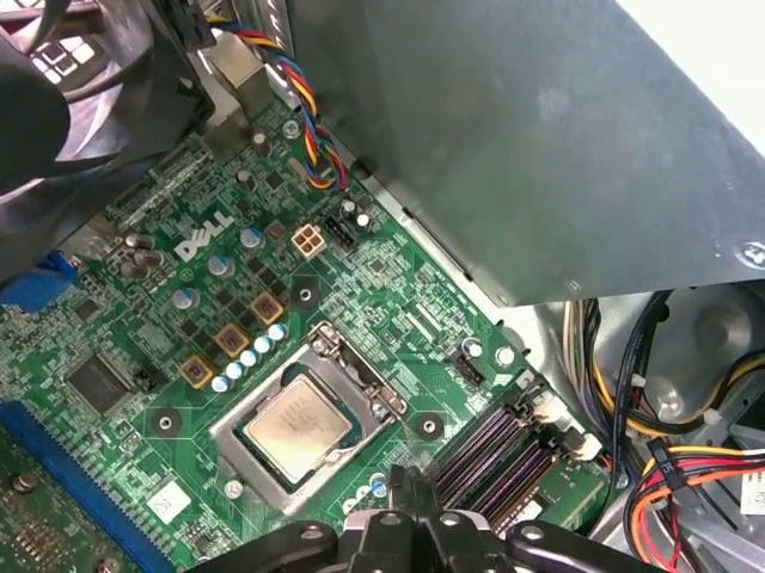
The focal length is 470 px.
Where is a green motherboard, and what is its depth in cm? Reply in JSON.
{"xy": [121, 367], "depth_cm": 18.8}
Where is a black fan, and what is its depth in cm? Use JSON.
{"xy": [80, 137], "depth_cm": 13.7}
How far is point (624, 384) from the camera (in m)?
0.193
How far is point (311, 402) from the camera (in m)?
0.187
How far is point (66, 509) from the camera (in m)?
0.165
